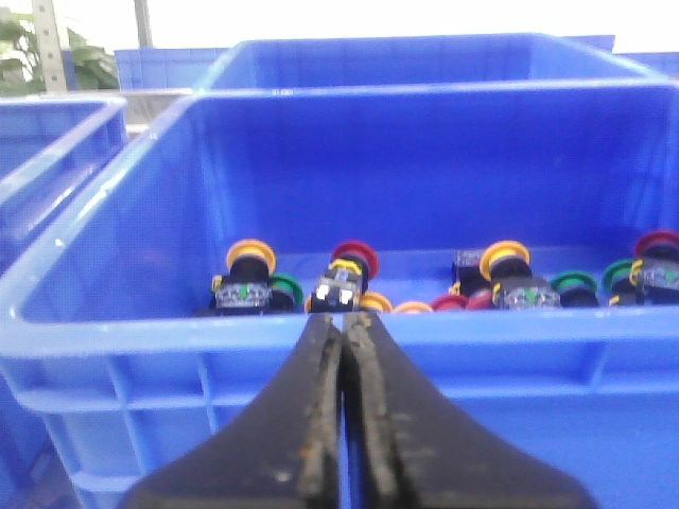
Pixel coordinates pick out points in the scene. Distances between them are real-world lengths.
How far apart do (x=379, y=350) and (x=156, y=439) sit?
0.135 m

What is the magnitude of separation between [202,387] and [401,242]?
34.0cm

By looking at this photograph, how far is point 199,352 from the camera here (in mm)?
170

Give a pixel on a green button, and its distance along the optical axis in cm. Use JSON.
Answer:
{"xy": [285, 288], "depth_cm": 39.4}

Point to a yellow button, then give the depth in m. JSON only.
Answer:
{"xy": [251, 256], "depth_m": 0.402}

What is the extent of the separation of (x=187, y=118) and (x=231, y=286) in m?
0.138

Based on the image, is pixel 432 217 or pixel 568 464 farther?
pixel 432 217

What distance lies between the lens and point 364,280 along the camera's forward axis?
0.379 m

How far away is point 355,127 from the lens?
0.443 meters

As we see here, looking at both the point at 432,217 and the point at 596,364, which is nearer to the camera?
the point at 596,364

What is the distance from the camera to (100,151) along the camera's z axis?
1.235 ft

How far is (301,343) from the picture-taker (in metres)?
0.097

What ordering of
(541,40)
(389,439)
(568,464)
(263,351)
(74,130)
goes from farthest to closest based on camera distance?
(541,40), (74,130), (568,464), (263,351), (389,439)

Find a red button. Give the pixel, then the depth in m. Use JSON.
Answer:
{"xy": [354, 258], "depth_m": 0.381}

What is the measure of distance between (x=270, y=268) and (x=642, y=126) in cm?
32.8

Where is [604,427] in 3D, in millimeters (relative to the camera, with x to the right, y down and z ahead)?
(101, 75, 202)

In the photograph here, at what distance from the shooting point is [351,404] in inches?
4.08

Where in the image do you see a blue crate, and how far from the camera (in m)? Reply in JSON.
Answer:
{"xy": [96, 349], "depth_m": 0.165}

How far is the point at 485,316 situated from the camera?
7.00 inches

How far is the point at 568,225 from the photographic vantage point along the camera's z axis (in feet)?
1.605

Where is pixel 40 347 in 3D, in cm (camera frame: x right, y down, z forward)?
(-9.4, 3.6, 16.6)
